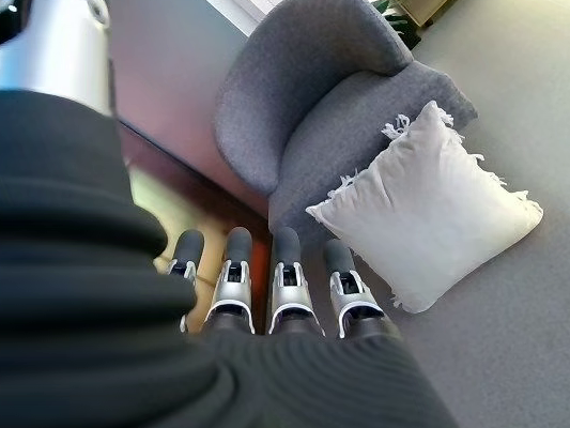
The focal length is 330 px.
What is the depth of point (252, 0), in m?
1.93
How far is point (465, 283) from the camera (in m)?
0.86
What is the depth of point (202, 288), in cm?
143.4
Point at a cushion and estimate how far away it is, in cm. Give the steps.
Location: (430, 208)
Edges: (376, 158), (477, 266)
Size in pixels = √((477 − 376)² + (266 − 158)²) = 148 px
True size ≈ 34.4 cm
Distance from the camera = focal length × true size ÷ size in pixels = 330 × 34.4 ÷ 148 = 76.7 cm
